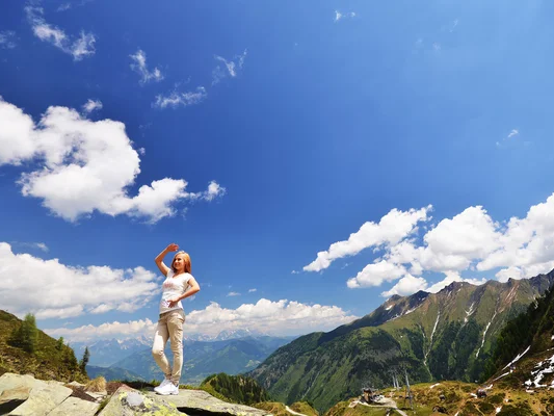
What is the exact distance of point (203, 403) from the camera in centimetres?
1064

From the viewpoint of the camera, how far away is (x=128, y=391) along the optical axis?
938cm

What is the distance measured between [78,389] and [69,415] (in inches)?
150

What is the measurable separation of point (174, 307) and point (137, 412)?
349cm

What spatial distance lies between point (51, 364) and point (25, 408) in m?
39.2

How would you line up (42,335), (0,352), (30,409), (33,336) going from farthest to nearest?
(42,335) > (33,336) > (0,352) > (30,409)

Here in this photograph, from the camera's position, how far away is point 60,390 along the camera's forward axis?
431 inches

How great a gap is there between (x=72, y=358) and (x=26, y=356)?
6.55 meters

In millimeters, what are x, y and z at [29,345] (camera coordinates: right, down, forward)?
(-40360, 22578, 47451)

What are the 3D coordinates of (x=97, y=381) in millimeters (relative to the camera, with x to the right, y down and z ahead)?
(-8861, 8516, 14326)

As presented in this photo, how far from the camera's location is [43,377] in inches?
1251

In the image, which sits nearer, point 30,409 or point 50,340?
point 30,409

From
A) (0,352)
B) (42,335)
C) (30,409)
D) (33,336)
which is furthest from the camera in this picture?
(42,335)

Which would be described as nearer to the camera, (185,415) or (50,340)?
(185,415)

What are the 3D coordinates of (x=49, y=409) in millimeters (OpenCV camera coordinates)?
(-7781, 6873, 9931)

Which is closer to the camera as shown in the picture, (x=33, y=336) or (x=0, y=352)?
(x=0, y=352)

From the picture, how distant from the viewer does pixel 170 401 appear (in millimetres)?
10093

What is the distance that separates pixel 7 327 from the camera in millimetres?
63320

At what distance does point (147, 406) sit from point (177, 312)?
3.15m

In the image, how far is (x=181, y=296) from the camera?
11.5 meters

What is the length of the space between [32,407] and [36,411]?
0.63 feet

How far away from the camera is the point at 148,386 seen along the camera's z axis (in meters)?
13.1

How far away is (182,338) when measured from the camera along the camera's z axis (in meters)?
11.4
